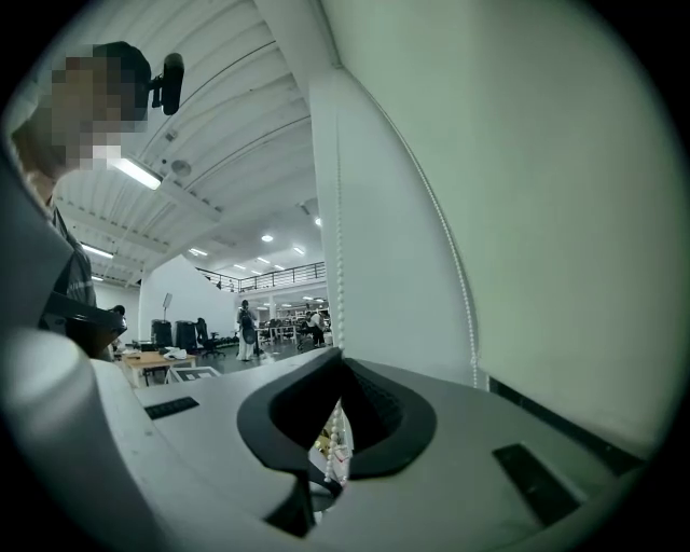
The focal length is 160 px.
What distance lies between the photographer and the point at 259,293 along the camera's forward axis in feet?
14.546

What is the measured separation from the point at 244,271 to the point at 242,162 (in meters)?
3.676

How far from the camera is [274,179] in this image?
1.681 m

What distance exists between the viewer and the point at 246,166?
140.9 cm

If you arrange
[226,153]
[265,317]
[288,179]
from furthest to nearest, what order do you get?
[265,317]
[288,179]
[226,153]

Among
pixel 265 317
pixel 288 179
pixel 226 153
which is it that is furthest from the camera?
pixel 265 317

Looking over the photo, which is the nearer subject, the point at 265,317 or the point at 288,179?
the point at 288,179

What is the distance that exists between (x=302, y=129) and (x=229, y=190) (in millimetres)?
1182

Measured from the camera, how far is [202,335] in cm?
334.1

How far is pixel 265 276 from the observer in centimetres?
440.0

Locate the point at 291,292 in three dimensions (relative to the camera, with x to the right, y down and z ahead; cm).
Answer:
(-142.1, 48.8, 444.7)

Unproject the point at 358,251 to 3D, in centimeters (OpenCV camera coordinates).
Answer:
(2.8, -4.0, 27.4)

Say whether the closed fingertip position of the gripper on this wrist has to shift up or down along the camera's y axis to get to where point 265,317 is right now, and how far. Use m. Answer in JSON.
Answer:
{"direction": "down", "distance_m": 1.202}

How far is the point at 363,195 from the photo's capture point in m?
0.296

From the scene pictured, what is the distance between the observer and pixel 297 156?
1454 millimetres

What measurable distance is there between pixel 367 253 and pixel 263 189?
210.2cm

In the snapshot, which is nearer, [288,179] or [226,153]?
[226,153]

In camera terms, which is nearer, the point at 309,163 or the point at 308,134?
the point at 308,134

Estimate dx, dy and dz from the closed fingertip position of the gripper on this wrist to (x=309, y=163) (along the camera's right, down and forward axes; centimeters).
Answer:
(-34.6, -128.3, 145.7)

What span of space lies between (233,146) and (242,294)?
4153 millimetres

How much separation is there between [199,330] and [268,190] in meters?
4.045

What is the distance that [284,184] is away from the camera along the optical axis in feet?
5.874

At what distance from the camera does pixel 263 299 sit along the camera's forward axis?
175.58 inches

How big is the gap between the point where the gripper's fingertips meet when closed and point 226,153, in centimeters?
201.2

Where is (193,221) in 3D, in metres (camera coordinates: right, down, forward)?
(-2.369, -0.859, 1.989)

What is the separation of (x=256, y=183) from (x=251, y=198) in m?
0.266
